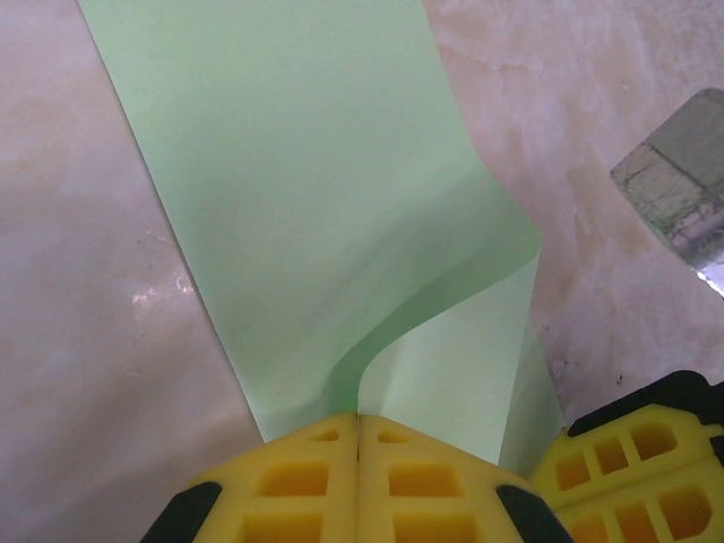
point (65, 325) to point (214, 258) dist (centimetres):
2.9
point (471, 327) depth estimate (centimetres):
12.9
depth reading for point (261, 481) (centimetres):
6.8
